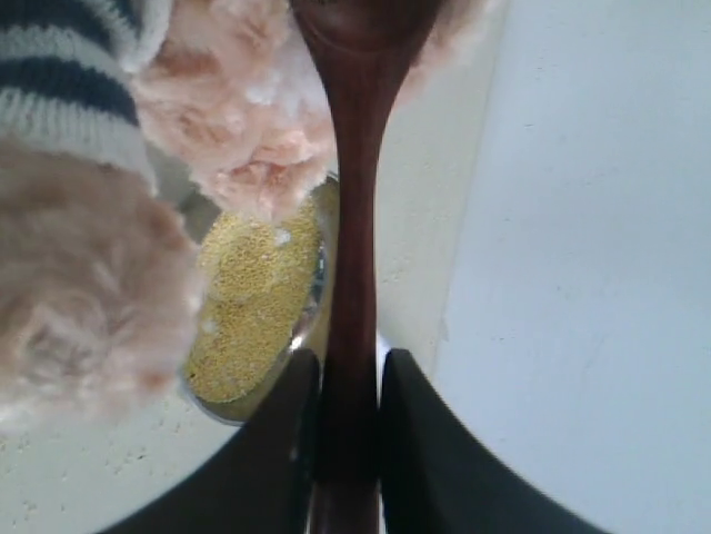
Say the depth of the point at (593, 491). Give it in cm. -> Roughly 49.7 centimeters
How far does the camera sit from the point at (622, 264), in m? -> Roughly 0.477 meters
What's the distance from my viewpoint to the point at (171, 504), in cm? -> Roughly 6.4 centimeters
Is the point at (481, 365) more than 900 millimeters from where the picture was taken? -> No
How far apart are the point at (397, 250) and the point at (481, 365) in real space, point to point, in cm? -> Roughly 17.3 centimeters
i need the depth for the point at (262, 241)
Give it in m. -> Roughly 0.295 meters
